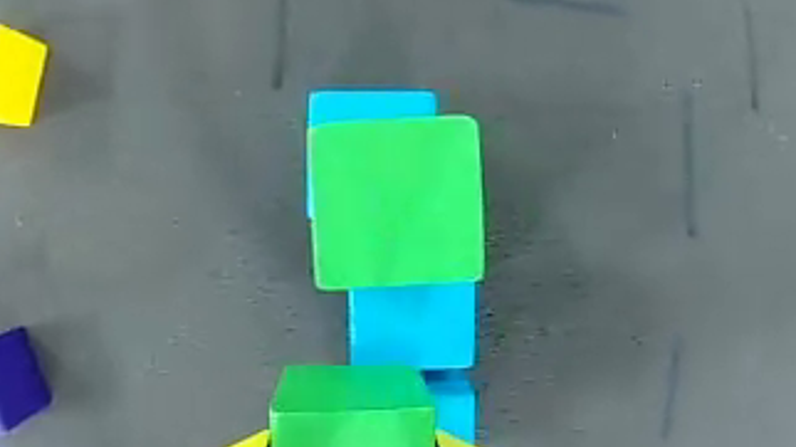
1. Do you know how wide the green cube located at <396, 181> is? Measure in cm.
2.8
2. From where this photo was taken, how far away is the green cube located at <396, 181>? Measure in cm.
8.8
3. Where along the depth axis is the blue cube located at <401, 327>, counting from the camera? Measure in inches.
4.7
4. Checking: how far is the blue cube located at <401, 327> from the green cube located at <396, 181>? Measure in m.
0.044
